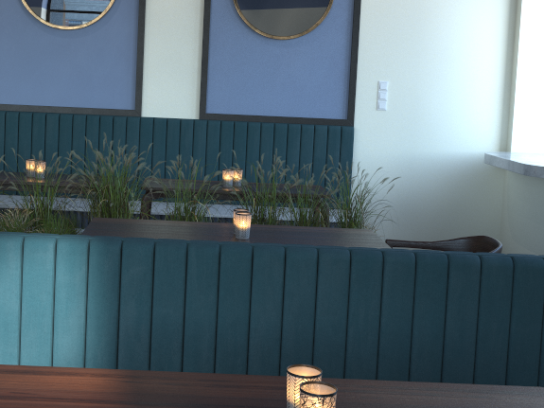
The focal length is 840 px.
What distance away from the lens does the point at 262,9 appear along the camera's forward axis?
22.5 ft

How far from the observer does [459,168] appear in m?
7.23

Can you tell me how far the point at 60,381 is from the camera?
205 cm

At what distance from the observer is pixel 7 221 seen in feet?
15.8

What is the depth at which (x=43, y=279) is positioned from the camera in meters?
2.78

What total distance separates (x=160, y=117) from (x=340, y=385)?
16.4 feet

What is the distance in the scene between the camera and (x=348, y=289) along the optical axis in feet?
9.44

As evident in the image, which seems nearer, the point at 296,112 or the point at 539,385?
the point at 539,385

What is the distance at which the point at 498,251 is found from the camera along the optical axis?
4.01 m

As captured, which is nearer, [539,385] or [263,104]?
[539,385]

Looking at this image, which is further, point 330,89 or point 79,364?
point 330,89

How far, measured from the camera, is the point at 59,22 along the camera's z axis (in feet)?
22.1

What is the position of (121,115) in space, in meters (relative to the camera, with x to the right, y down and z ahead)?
(-1.25, -0.74, 6.89)

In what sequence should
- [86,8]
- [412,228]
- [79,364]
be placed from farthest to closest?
[412,228] > [86,8] > [79,364]

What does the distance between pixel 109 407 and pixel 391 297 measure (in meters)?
1.24

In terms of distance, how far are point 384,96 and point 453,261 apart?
4.33m

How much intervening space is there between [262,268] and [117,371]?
804 millimetres

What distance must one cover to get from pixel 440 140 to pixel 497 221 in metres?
0.85

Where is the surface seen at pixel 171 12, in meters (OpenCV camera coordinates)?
(-0.83, -1.58, 6.82)

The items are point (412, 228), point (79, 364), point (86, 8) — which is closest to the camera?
point (79, 364)

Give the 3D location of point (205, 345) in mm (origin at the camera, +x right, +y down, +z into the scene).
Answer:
(-225, 473, 2859)

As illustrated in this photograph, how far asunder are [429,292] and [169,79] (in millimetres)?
4441

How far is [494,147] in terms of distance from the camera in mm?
7224
